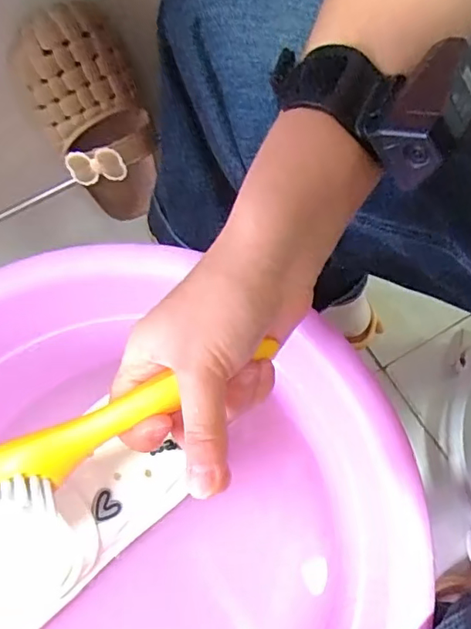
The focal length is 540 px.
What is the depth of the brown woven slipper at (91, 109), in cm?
48.1
